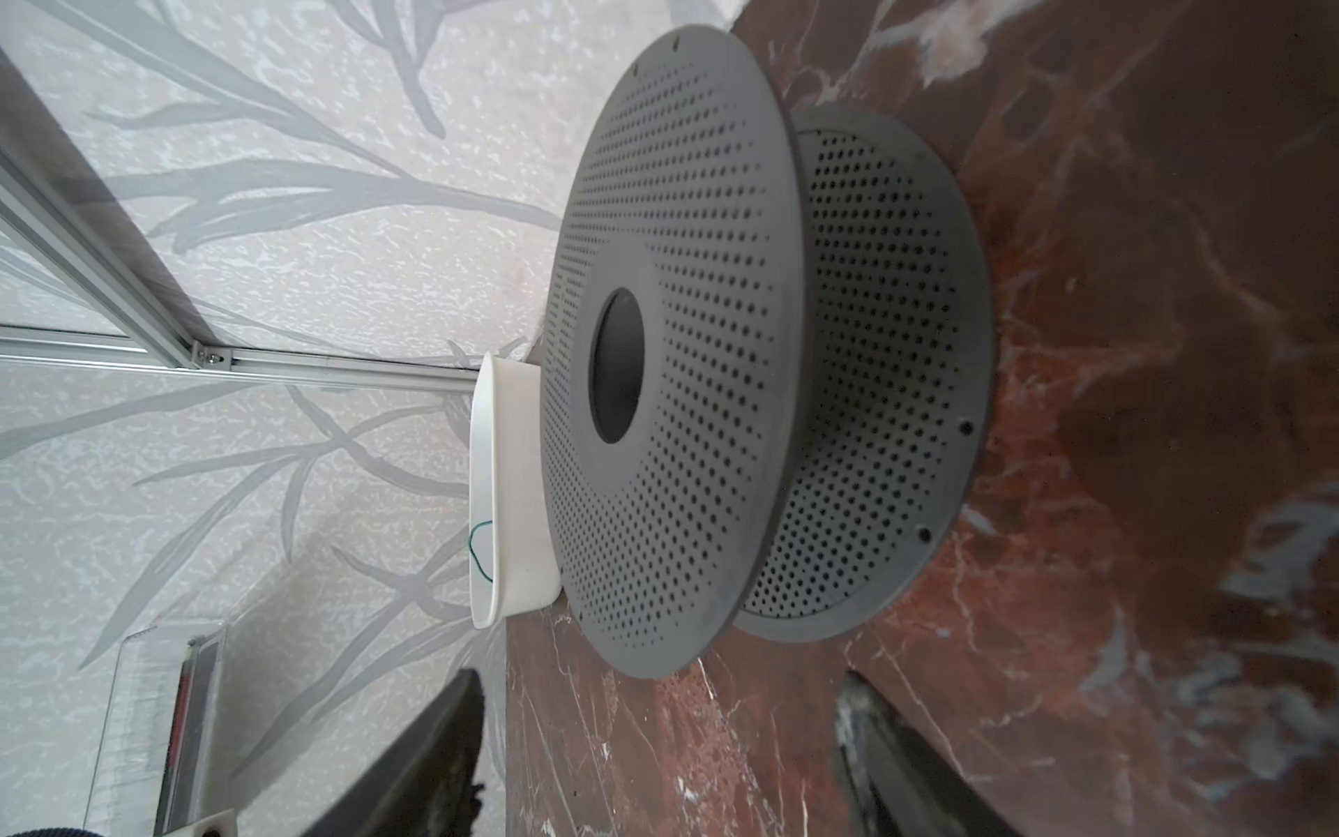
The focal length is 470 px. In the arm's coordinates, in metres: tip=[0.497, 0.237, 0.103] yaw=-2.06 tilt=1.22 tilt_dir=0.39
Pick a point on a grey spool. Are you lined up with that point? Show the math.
Grey spool: at (904, 367)
Where the gripper would land, going straight down: (930, 637)
Gap right in the picture ≈ 0.005 m (measured in the arm's xy plane; from this camera angle, the point appears left of the landing spot)
Gap up in the picture ≈ 0.072 m
Picture right, in the arm's axes = (cos(yaw), sin(yaw)) = (cos(-2.06), sin(-2.06)) = (-0.470, -0.883)
Picture up, in the arm's axes = (-sin(yaw), cos(yaw)) = (0.883, -0.470)
Move = gap right · picture right + gap up · picture up = 0.005 · (-0.470, -0.883) + 0.072 · (0.883, -0.470) = (0.061, -0.038) m
Goal = tip + move = (0.497, 0.237) + (0.061, -0.038) = (0.558, 0.199) m
Distance to move = √(0.061² + (-0.038)²) = 0.072 m
Lined up (within 0.02 m)? 0.072 ≥ 0.02, so no
